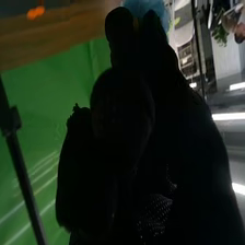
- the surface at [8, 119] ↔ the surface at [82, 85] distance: 0.896 metres
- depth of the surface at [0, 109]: 0.261 metres
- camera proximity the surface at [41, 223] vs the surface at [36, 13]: the surface at [36, 13]
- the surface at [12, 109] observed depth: 0.275 metres
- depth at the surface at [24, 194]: 0.279 metres
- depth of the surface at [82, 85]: 1.136 metres
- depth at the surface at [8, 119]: 0.268 metres
